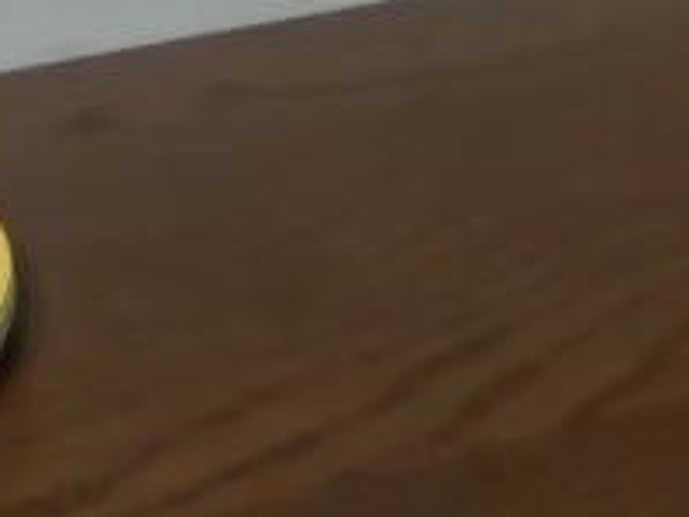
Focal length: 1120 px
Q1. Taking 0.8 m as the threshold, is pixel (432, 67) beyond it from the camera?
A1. No.

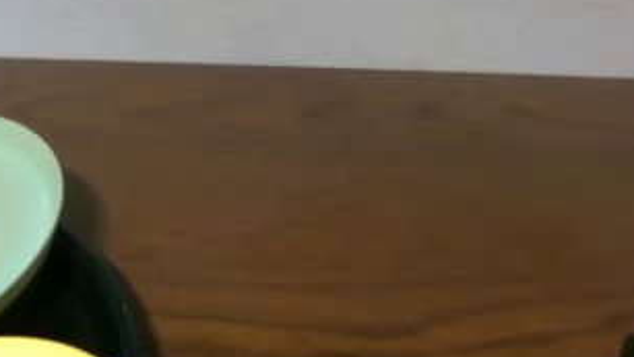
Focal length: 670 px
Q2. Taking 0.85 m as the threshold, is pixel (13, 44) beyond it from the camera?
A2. No.

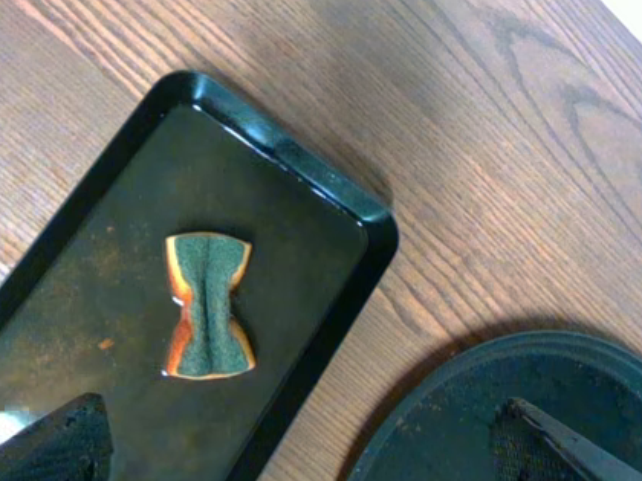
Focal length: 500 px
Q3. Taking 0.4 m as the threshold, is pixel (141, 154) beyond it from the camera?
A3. No.

